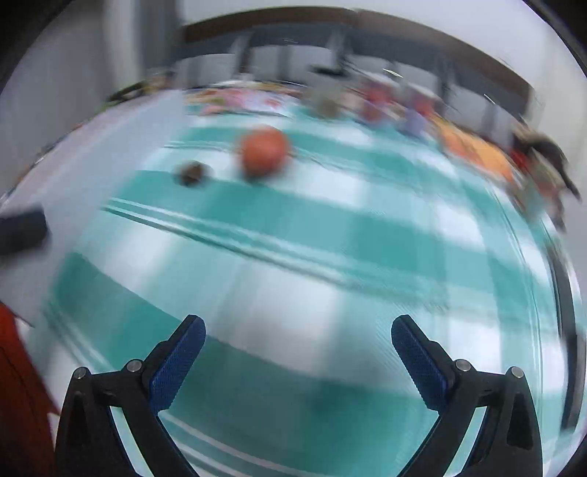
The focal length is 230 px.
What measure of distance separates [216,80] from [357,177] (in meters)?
1.350

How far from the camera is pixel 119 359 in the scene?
129 mm

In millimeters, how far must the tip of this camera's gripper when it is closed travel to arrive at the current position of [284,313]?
41

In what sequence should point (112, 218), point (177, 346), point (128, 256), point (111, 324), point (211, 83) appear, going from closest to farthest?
point (177, 346) < point (111, 324) < point (128, 256) < point (112, 218) < point (211, 83)

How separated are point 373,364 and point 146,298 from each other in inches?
7.66

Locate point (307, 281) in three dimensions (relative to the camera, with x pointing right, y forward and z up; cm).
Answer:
(0.9, 18.5, -2.4)

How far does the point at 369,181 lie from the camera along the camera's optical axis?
278mm

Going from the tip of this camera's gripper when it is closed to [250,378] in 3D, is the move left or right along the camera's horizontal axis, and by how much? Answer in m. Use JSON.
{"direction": "left", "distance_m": 0.033}

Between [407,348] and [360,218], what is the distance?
0.167 m

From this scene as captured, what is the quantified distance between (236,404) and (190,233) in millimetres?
167

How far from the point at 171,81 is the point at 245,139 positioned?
156.3 centimetres

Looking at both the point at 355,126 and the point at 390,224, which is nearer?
the point at 390,224

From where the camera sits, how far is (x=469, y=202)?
0.892 feet

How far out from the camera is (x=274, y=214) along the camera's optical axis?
23.2cm

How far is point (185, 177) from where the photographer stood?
0.252 m

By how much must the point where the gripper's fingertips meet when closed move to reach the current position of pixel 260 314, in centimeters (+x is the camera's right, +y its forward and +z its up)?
(-2.9, 3.7, -1.0)

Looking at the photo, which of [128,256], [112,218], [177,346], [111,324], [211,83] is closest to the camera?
[177,346]

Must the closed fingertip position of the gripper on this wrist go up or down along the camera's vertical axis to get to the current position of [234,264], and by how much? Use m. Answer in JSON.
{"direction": "up", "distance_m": 0.026}

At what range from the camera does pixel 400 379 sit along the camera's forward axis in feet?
0.441

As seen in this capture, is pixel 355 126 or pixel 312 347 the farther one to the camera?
pixel 355 126

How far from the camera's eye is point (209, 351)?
145 millimetres

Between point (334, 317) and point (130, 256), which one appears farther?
point (130, 256)

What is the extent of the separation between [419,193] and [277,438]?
31.6cm

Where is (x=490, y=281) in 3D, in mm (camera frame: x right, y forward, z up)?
(220, 185, -33)

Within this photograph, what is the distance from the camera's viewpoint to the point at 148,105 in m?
0.262

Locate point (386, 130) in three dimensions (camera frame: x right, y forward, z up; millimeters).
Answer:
(196, 412, 264)

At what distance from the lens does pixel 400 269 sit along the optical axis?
195 mm
